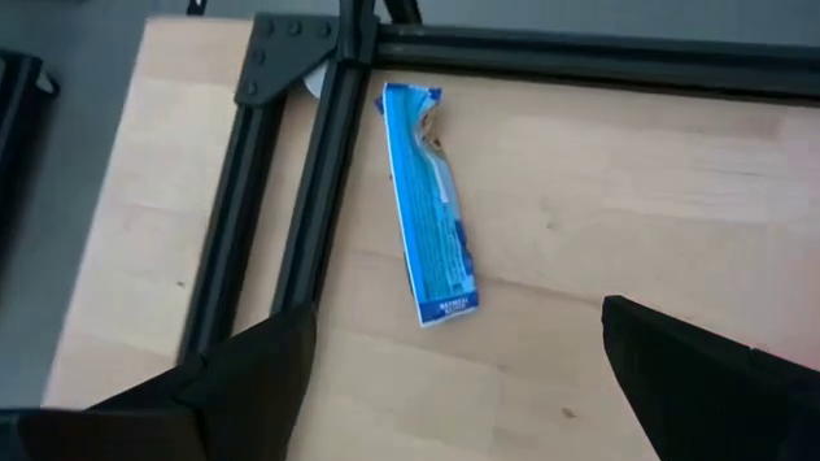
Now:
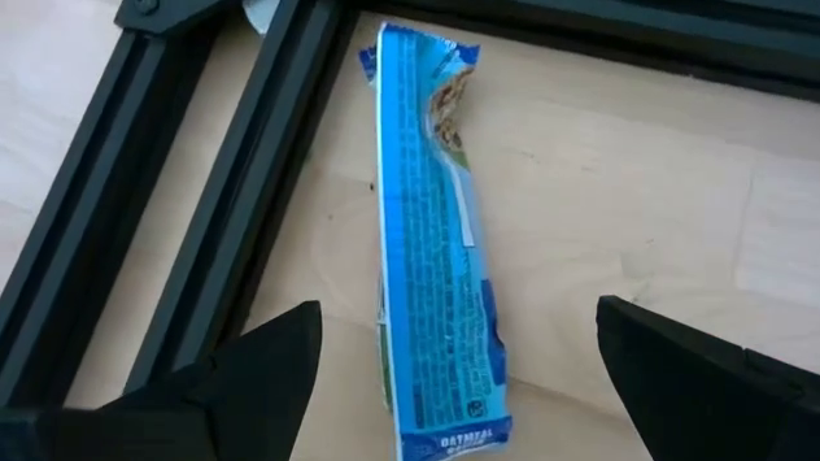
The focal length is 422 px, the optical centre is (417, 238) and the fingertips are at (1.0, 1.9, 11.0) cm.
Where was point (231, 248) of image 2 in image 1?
[318, 220]
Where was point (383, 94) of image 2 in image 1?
[389, 125]
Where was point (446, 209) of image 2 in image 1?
[430, 183]
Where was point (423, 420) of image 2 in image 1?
[429, 295]
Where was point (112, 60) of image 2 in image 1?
[234, 125]
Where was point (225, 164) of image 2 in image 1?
[308, 174]
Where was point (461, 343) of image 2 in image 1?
[446, 255]
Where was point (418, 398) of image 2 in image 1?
[426, 284]
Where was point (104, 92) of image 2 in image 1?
[233, 144]
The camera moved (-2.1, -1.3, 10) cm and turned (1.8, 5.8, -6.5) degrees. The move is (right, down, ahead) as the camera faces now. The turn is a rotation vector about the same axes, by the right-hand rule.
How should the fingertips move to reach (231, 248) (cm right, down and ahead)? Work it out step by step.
In image 1: (318, 220)
Lens distortion: small
With the camera's turn undone = (318, 220) rotated by (-1.8, -5.8, 6.5) degrees = (274, 219)
Shift in x = 274 − 231 = 43 px
Pixels from centre = 274 − 417 = -143 px
Depth = (focal length × move right − pixels from centre × move ahead) / shift = (422 × (-2.1) − (-143) × 10) / 43 = (-886.2 − (-1430)) / 43 = 543.8 / 43 = 12.6 cm
Right of the camera = (x − centre x) × depth / focal length = (231 − 417) × 12.6 / 422 = -5.6 cm
Down from the camera = (y − centre y) × depth / focal length = (248 − 238) × 12.6 / 422 = 0.3 cm
Offset = (right, down, depth) − fingertips = (-5.6, 0.3, 12.6) − (1.0, 1.9, 11.0) = (-6.6, -1.6, 1.6) cm
Would closing now pinch that exact spot? no
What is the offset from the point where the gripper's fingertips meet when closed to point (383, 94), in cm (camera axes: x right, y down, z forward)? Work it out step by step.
In image 1: (389, 125)
Lens distortion: small
With the camera's turn undone = (389, 125) rotated by (-1.8, -5.8, 6.5) degrees = (358, 133)
Shift in y = 133 − 94 = 39 px
Pixels from centre = 133 − 238 = -105 px
Depth = (focal length × move down − pixels from centre × move ahead) / shift = (422 × (-1.3) − (-105) × 10) / 39 = (-548.6 − (-1050)) / 39 = 501.4 / 39 = 12.9 cm
Right of the camera = (x − centre x) × depth / focal length = (383 − 417) × 12.9 / 422 = -1.0 cm
Down from the camera = (y − centre y) × depth / focal length = (94 − 238) × 12.9 / 422 = -4.4 cm
Offset = (right, down, depth) − fingertips = (-1.0, -4.4, 12.9) − (1.0, 1.9, 11.0) = (-2.0, -6.3, 1.9) cm
Would closing now pinch that exact spot? no
